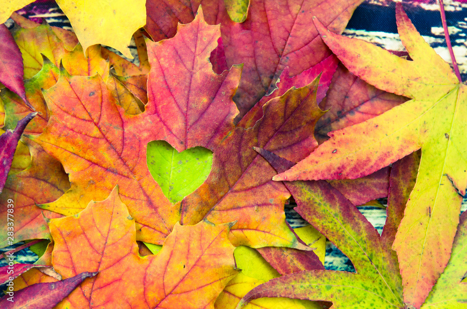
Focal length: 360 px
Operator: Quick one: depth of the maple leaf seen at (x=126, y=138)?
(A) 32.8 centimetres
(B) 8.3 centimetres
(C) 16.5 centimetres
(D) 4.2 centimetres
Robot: C
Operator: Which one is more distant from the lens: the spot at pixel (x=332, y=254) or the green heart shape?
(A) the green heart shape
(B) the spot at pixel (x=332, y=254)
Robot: B
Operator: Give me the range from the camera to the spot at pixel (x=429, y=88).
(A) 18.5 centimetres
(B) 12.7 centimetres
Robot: A
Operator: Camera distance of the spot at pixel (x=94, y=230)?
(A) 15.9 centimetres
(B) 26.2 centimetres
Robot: A
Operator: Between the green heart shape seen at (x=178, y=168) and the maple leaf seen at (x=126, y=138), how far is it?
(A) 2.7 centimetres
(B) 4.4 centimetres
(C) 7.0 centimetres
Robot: A
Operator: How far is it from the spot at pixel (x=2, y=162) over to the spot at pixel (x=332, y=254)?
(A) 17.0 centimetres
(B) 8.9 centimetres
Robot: A
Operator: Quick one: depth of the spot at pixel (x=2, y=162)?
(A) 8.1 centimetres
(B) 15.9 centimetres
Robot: B
